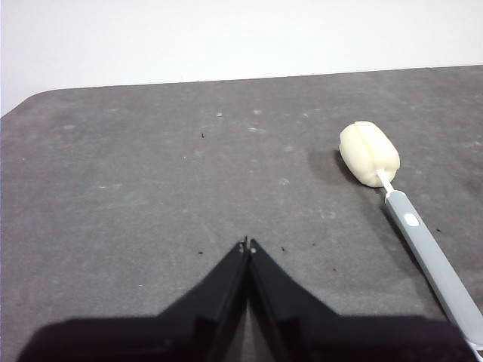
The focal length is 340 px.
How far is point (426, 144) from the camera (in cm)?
46.4
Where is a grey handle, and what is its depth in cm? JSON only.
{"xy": [460, 307], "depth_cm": 23.3}
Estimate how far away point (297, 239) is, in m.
0.312
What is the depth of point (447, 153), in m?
0.440
